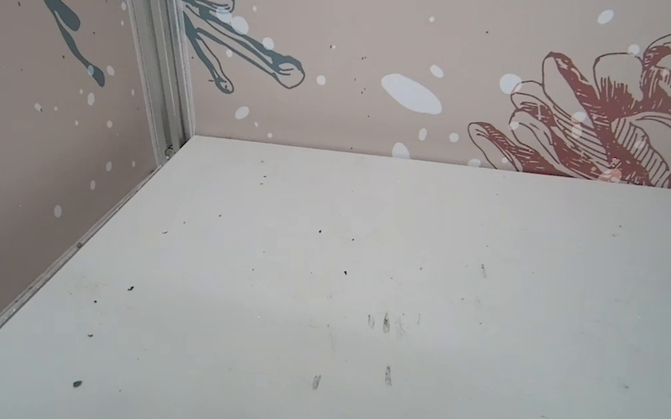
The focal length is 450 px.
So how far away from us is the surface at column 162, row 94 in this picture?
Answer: 19.3 in
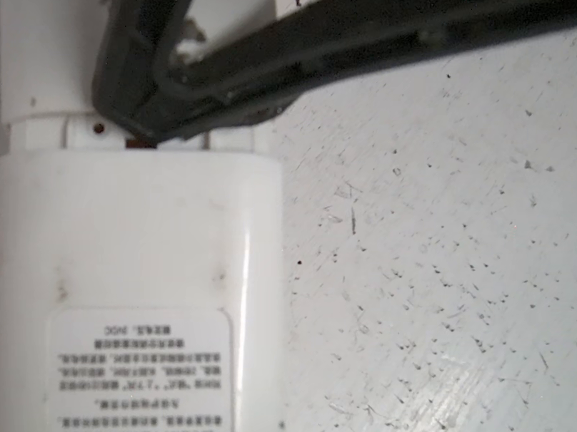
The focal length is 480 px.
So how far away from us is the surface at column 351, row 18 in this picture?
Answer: 2.9 in
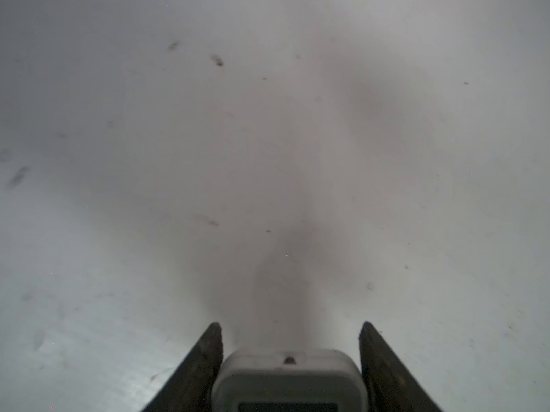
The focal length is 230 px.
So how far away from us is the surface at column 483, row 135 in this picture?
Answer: 6.9 in
